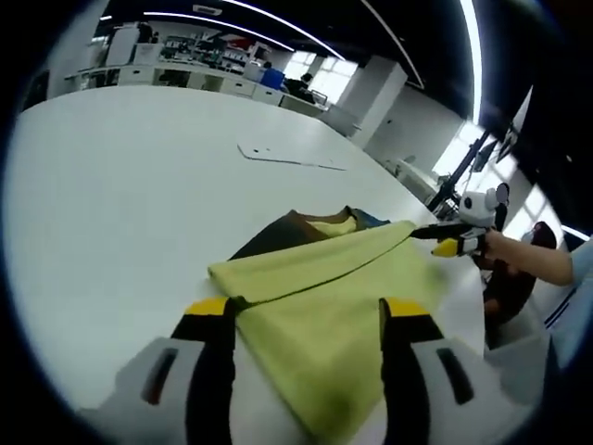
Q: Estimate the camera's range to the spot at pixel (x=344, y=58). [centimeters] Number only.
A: 430
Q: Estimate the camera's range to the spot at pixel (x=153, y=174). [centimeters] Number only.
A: 18
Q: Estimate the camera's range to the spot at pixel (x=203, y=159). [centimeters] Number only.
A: 25
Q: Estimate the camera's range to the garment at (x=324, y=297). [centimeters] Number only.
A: 16
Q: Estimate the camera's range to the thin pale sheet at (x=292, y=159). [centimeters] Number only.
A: 39
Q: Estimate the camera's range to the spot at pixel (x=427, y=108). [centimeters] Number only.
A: 362
